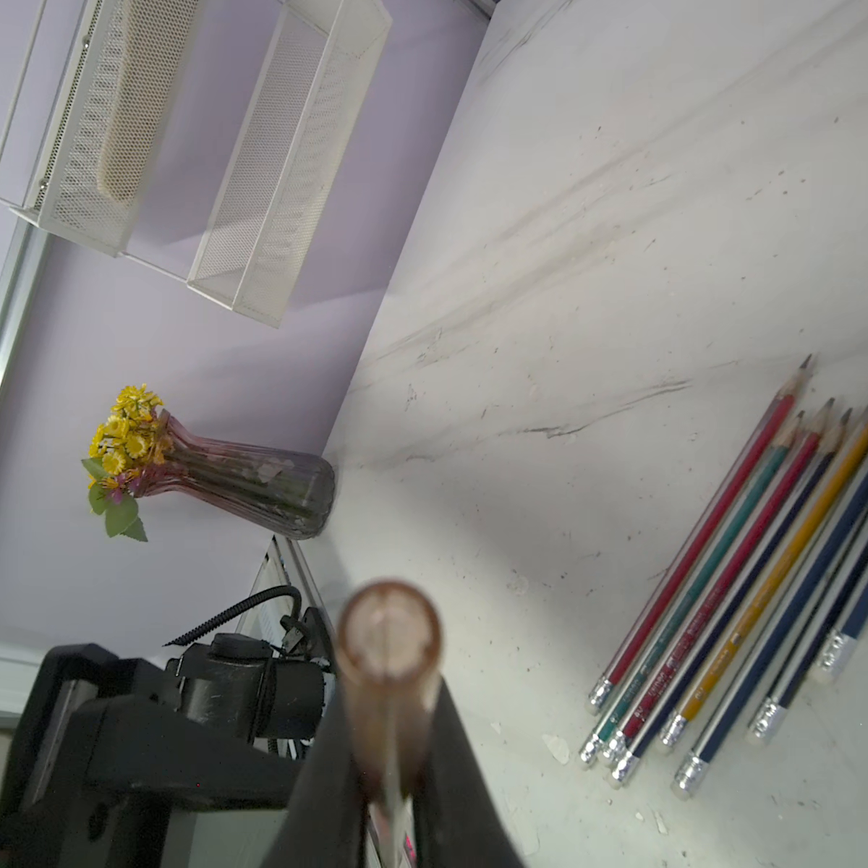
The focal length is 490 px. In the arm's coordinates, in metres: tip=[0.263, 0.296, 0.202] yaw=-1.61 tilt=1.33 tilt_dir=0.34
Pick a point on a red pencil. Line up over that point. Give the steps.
Red pencil: at (786, 396)
Going straight down, the gripper lands at: (820, 764)
Offset right in the picture ≈ 0.049 m, after correcting for the viewing angle (in raw pixels, the point is left of the landing spot)
Offset up in the picture ≈ 0.126 m
Picture right, in the arm's axes = (cos(yaw), sin(yaw)) = (cos(-1.61), sin(-1.61)) = (-0.039, -0.999)
Picture up, in the arm's axes = (-sin(yaw), cos(yaw)) = (0.999, -0.039)
Move = offset right × picture right + offset up × picture up = 0.049 × (-0.039, -0.999) + 0.126 × (0.999, -0.039) = (0.124, -0.054) m
Target = tip + move = (0.263, 0.296) + (0.124, -0.054) = (0.387, 0.242) m
Length of the move = √(0.124² + (-0.054)²) = 0.135 m
Already lined up (within 0.02 m)? 0.135 ≥ 0.02, so no
